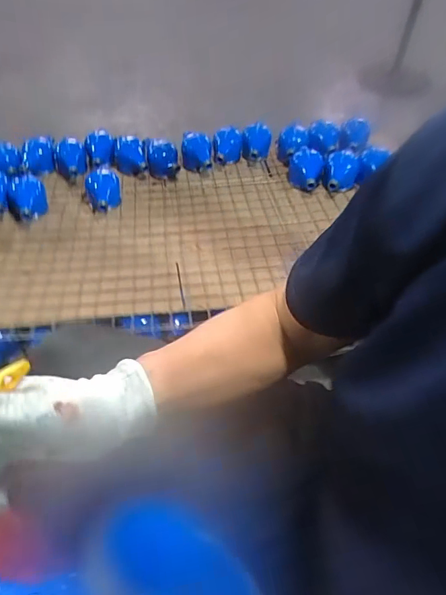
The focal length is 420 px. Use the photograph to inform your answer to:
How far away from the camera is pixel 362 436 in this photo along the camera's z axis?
0.972ft

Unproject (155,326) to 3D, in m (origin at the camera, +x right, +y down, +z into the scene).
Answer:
(-0.121, 0.050, 0.743)

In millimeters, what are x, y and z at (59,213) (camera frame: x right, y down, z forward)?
(-390, -201, 952)

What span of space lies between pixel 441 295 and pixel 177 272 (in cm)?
64.0

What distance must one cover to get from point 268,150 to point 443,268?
91.0 cm

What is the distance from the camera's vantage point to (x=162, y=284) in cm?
81.9

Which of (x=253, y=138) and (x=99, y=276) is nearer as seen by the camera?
(x=99, y=276)

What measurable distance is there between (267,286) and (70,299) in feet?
1.25

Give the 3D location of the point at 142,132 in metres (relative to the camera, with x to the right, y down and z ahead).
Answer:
(-0.329, -0.676, 1.627)

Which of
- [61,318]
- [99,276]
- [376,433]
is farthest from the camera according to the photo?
[99,276]

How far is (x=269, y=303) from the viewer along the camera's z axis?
433mm

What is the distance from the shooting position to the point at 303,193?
1.02 meters

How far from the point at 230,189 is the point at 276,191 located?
11.4 centimetres

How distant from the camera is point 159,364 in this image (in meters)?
0.34

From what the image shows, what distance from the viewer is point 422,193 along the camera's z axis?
250 mm

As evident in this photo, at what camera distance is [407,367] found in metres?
0.26

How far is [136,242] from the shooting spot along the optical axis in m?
0.91

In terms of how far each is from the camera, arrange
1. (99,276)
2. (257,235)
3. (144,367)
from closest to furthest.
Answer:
(144,367) → (99,276) → (257,235)

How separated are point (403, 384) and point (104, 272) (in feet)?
2.24

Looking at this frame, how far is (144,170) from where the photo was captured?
101.0cm

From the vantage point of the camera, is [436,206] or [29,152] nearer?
[436,206]

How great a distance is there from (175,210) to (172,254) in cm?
15.5

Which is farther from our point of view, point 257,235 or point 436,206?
point 257,235
